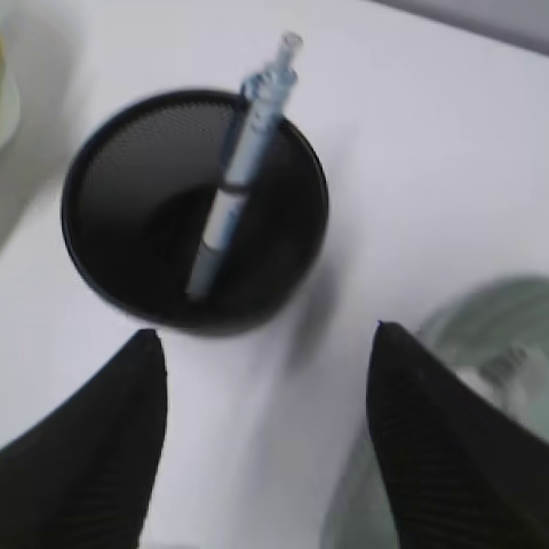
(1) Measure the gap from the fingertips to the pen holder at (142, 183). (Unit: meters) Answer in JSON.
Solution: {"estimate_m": 0.103}
